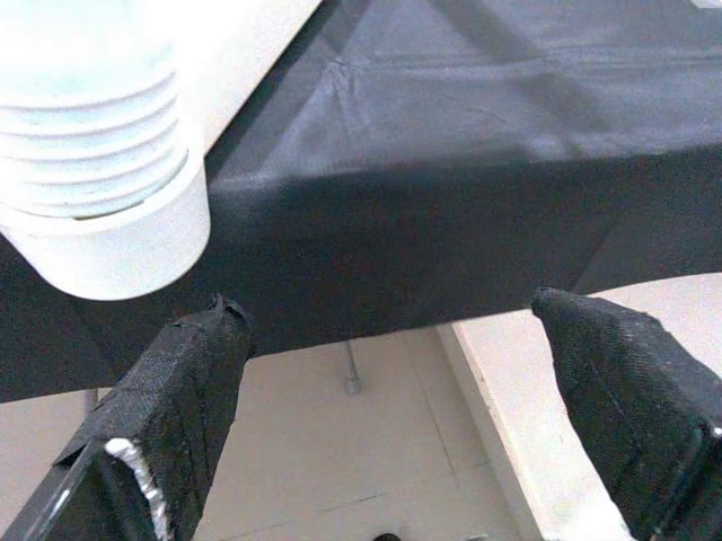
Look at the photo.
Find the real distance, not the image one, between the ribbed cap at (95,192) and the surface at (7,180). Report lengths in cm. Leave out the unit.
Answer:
2.1
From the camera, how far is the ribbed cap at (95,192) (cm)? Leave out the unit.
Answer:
12.9
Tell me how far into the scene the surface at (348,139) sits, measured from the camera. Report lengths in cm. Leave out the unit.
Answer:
22.6
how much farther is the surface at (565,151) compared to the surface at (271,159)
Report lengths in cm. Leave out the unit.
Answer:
3.2
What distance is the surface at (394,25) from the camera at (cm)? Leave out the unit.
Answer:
29.5
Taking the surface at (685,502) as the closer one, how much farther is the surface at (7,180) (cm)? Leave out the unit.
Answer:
6.0
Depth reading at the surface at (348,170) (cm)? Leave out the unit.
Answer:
21.6
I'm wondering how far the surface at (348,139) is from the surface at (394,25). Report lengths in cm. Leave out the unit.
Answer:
11.9
